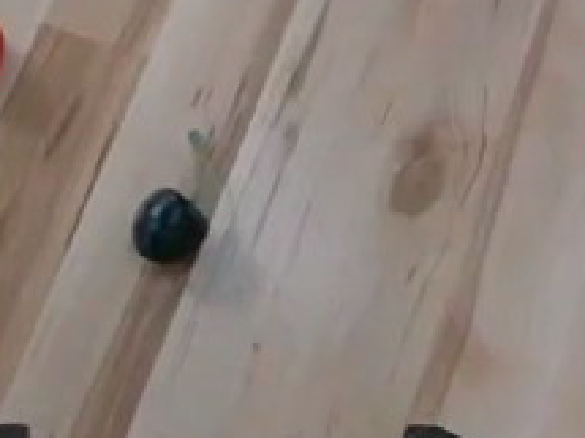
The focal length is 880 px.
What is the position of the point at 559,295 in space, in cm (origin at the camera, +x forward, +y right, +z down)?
(33.3, 9.4, 2.8)

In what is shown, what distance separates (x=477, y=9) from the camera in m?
0.365

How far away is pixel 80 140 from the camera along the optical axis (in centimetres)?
32.4

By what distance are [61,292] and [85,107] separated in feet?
0.235

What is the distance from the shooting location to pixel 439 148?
0.344m

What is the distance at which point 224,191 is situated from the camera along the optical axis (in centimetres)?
32.6

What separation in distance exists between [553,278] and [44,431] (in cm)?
18.9

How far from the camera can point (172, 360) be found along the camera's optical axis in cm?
30.4

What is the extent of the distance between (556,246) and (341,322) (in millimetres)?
84

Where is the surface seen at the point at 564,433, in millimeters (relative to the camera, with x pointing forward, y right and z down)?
(317, 93, 75)

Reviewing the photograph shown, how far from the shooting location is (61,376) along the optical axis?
296 mm

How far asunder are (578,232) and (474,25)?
8.8 cm

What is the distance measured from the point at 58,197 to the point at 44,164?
0.014 meters

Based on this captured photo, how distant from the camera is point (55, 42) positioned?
33.5cm

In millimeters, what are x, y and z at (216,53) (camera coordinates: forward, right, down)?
(343, -30, -62)

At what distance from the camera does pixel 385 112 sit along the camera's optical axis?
1.132 feet

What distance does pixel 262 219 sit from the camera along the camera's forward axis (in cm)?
32.5
